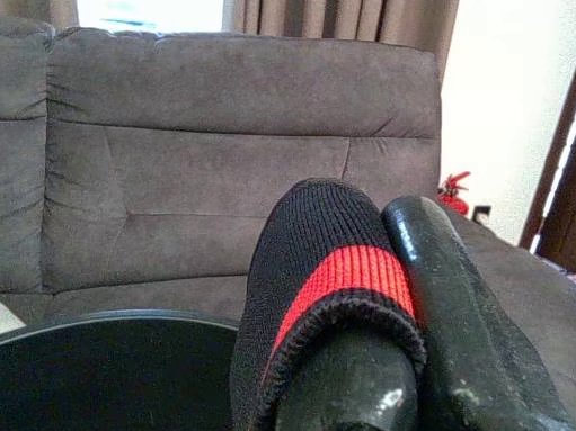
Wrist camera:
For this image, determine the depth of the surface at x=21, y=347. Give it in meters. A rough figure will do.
Somewhere near 0.31 meters.
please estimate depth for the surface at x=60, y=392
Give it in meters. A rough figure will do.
0.34 meters, roughly.
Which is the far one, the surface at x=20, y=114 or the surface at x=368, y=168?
The surface at x=368, y=168 sits farther back.
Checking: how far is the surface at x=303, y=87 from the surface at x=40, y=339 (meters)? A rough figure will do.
Straight line: 0.80 meters.
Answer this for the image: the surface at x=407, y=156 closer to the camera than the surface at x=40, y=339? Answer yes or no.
no
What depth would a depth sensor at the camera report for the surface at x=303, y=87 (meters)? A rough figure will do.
Roughly 1.00 meters.
